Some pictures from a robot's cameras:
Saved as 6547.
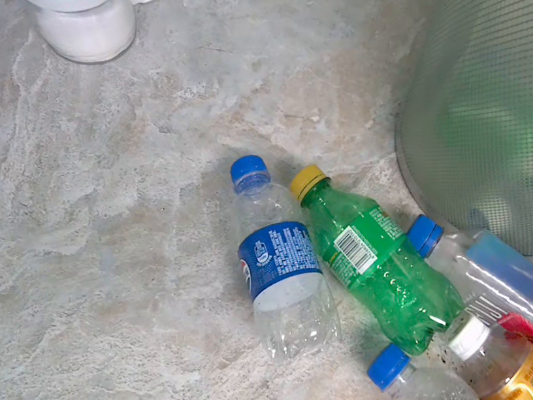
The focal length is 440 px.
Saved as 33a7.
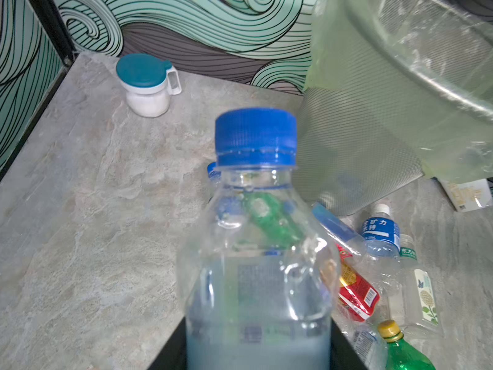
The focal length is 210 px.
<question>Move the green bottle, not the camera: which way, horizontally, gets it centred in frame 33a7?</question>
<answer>left</answer>
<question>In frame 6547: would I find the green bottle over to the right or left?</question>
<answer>right</answer>
